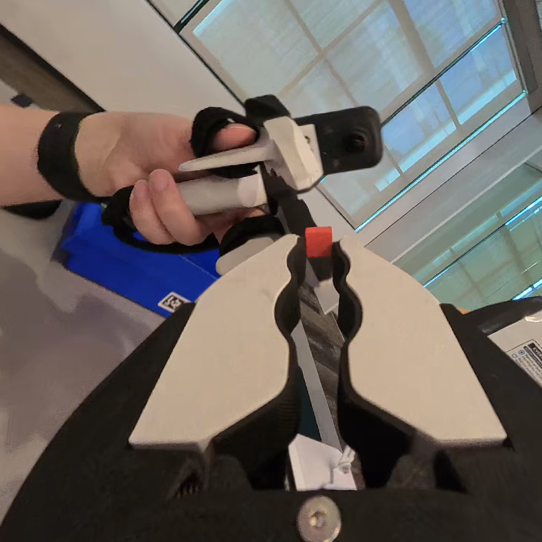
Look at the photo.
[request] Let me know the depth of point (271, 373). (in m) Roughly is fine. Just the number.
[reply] 0.08
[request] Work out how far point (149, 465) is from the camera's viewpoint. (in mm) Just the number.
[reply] 65
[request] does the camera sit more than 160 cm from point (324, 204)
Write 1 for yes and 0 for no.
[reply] 1
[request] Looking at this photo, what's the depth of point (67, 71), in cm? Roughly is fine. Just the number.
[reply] 252
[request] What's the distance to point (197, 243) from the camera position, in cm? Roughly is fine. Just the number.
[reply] 27
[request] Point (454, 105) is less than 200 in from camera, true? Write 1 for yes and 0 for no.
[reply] 1
